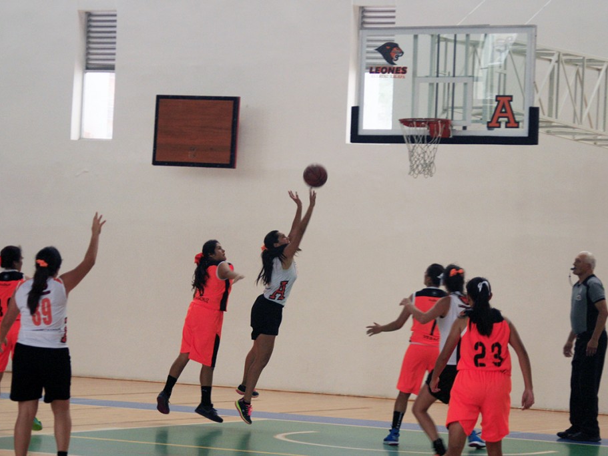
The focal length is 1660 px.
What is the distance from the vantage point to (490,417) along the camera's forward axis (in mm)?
9086

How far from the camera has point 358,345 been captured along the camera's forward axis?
65.7ft

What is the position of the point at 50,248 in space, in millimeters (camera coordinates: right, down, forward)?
(-1487, 121, 9736)

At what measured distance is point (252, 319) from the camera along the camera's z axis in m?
14.4

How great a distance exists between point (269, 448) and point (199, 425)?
7.92 ft

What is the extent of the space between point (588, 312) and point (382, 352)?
477cm

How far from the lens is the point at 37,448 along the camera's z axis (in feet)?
38.9

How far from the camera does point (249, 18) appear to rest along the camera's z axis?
21160 millimetres

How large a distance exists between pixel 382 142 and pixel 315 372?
5098 mm

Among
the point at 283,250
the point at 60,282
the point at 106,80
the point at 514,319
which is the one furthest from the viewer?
the point at 106,80

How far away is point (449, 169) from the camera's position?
1966 centimetres

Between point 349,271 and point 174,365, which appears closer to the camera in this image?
point 174,365

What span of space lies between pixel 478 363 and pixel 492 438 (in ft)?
1.45

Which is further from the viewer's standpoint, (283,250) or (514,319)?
(514,319)

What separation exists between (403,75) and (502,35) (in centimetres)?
104

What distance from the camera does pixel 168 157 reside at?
69.2 feet

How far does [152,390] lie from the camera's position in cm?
1962

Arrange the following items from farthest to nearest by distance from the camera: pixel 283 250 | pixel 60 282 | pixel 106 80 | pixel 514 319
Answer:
pixel 106 80
pixel 514 319
pixel 283 250
pixel 60 282

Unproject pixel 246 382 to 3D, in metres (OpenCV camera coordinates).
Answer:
(-0.51, 1.36, 14.62)

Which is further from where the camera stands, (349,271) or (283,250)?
(349,271)

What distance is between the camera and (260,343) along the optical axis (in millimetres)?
14157

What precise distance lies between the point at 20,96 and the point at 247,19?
350 cm

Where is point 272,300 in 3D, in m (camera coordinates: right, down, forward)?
(-0.27, 0.62, 14.20)
